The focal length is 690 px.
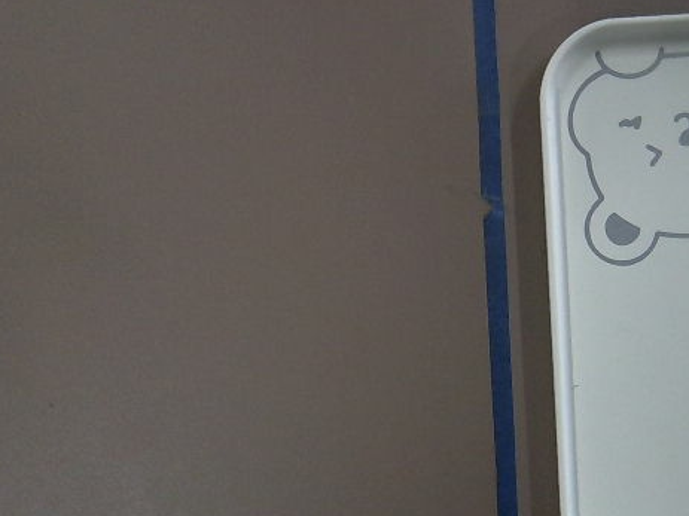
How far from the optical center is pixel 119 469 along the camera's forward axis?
0.340 m

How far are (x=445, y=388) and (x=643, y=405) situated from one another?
0.310 feet

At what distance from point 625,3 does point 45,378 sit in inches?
12.68

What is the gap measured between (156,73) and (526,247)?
0.188 metres

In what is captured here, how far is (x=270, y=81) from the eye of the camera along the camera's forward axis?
1.055 ft

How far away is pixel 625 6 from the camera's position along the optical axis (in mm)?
309

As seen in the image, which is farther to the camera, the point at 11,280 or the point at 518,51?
the point at 11,280

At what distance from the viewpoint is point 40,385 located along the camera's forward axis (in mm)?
339

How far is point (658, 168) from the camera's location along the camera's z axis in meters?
0.313

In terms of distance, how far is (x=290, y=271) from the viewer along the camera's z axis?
328 millimetres

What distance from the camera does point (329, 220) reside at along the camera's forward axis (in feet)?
1.066

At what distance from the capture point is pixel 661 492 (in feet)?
1.055

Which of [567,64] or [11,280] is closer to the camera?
[567,64]

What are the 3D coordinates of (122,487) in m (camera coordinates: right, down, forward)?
(-0.106, 0.110, 0.340)

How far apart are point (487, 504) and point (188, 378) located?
0.156m

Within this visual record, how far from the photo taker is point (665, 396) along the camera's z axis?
319mm

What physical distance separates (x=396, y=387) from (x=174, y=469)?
11.3 cm

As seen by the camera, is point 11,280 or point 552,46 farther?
point 11,280

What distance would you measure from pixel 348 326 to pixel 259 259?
5.2cm

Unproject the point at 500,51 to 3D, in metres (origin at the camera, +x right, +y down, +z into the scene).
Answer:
(0.072, -0.095, 0.314)

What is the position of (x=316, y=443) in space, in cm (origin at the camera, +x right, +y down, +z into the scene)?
(-1.3, 8.9, 33.3)
